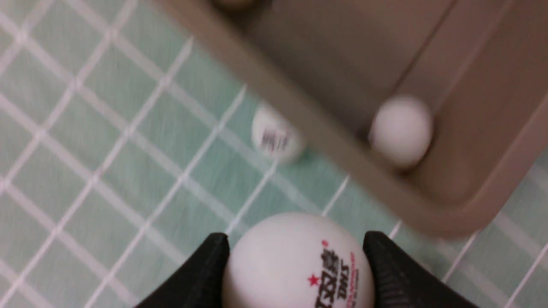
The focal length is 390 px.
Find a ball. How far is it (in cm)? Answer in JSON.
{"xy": [297, 268], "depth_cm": 9.4}
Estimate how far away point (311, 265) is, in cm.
9.4
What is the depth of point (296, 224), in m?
0.105
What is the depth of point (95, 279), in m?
0.266
